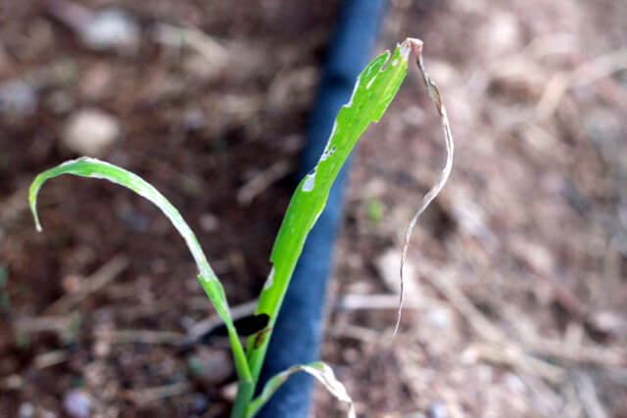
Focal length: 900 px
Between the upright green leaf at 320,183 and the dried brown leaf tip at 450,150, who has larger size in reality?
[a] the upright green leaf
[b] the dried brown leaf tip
a
